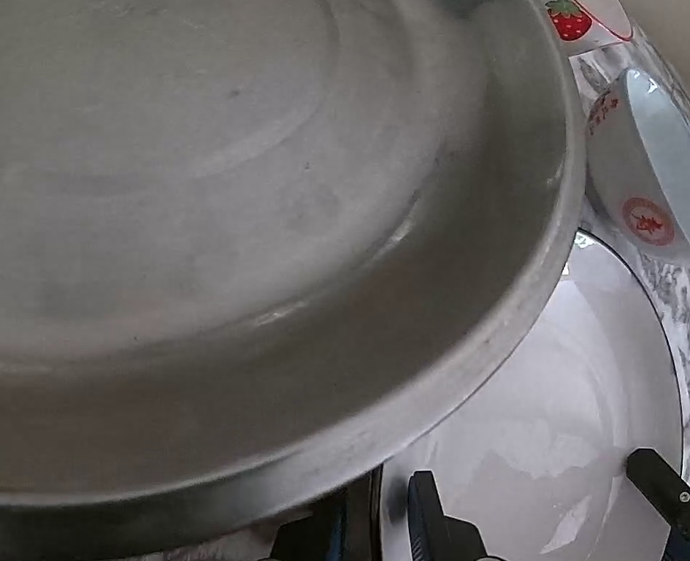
Question: Say the depth of the spot at (603,359). Use metres. Digits only.
Answer: 0.170

Question: Distance to the spot at (107,172) exceeds distance to the spot at (448,391) by how much? Use metres. Digits only.
Answer: 0.023

Question: Is it the case that the spot at (482,236) lies farther from the camera than the spot at (403,31)? (yes/no)
Answer: no

